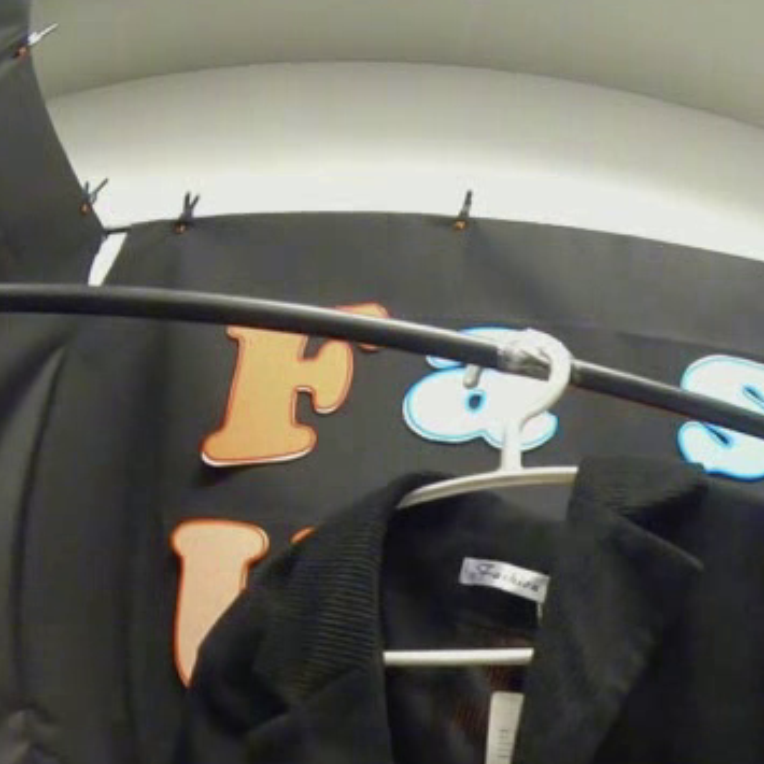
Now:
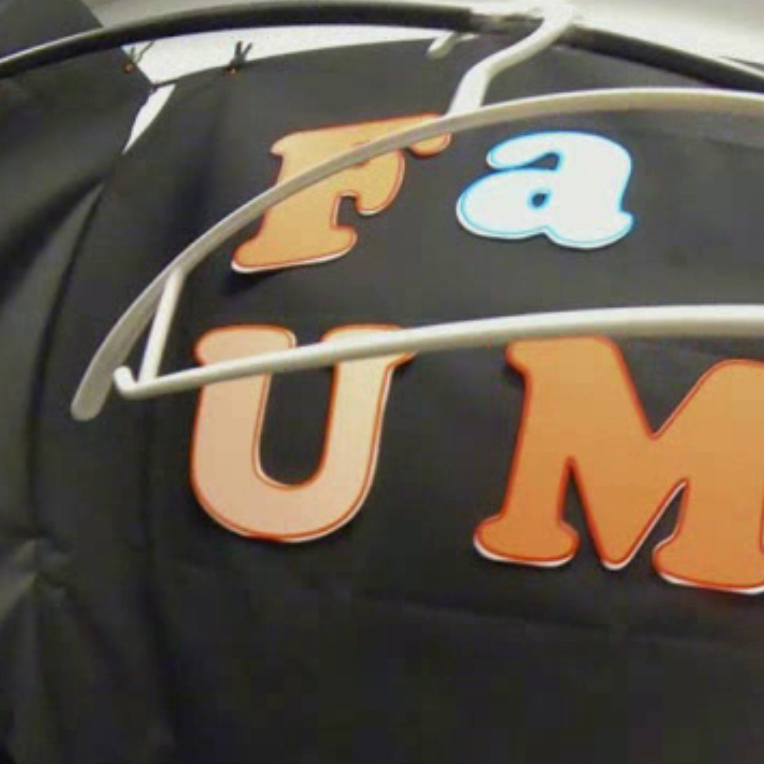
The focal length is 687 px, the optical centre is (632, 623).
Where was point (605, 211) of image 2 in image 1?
[533, 415]
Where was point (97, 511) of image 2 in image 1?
[82, 685]
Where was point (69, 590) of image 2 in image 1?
[60, 760]
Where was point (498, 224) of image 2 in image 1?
[440, 427]
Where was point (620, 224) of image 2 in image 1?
[547, 428]
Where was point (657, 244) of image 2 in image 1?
[578, 439]
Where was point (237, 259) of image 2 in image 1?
[206, 451]
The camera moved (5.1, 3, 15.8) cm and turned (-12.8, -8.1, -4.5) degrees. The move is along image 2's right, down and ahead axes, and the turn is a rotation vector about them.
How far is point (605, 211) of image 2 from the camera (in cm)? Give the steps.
Same point in image 1: (533, 415)
Lens distortion: too large to triangulate
Estimated depth: about 79.9 cm
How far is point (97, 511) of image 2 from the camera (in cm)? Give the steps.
Same point in image 1: (82, 685)
Lens distortion: too large to triangulate
Estimated depth: about 75.9 cm
